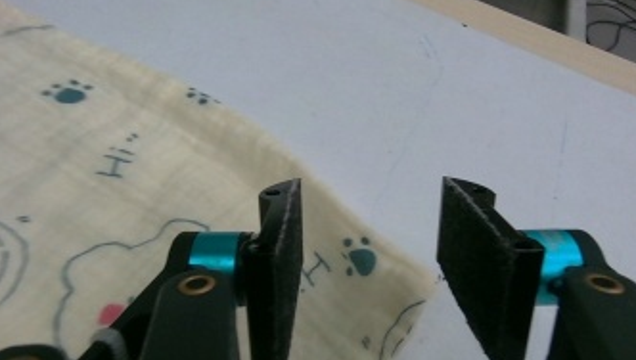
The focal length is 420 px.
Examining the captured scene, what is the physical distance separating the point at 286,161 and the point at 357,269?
5.4cm

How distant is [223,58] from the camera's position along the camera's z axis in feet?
0.69

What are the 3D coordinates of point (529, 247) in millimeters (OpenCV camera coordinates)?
(37, 12, 71)

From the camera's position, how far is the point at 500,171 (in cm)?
18.8

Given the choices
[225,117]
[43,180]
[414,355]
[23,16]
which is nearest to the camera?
[414,355]

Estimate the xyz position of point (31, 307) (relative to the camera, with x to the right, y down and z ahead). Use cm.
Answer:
(-8.9, 4.0, 12.9)

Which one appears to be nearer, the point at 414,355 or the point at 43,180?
the point at 414,355

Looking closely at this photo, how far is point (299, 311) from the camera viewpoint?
0.456ft

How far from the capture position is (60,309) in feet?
0.43

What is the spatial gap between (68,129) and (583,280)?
183 millimetres

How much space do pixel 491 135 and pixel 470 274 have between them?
133 millimetres

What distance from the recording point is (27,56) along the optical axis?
19.3 centimetres

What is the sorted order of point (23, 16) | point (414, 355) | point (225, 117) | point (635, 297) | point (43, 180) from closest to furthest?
point (635, 297) → point (414, 355) → point (43, 180) → point (225, 117) → point (23, 16)

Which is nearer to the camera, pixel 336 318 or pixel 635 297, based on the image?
pixel 635 297

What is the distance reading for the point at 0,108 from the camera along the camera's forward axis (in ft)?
0.57

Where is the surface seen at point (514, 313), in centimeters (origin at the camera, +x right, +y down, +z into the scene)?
(3.5, 2.4, 7.3)

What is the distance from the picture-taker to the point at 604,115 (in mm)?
222

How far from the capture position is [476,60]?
236 mm

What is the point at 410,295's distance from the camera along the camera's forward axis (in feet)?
0.47

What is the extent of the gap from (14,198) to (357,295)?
0.13 m

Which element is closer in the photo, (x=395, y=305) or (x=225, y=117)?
(x=395, y=305)

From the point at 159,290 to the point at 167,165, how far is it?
10.8 centimetres

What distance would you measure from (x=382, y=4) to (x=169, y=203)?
17.9 centimetres
